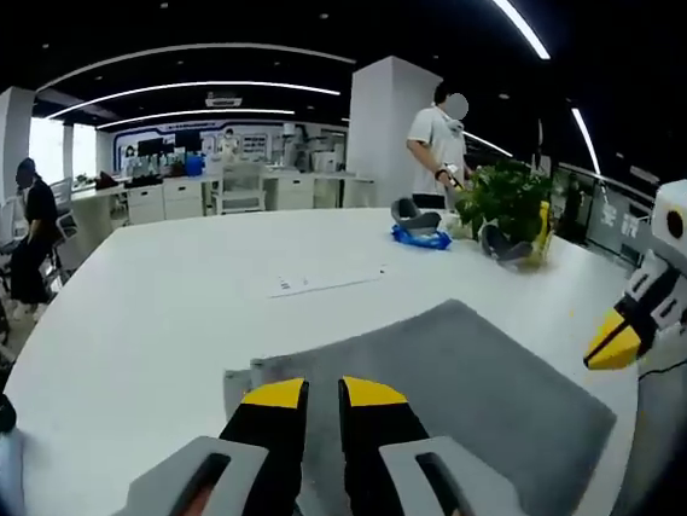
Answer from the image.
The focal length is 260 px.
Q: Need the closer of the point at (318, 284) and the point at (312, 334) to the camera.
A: The point at (312, 334)
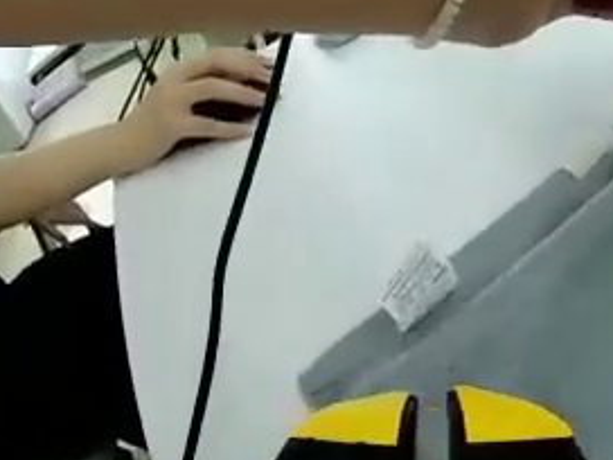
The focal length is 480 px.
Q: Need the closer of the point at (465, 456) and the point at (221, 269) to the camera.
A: The point at (465, 456)
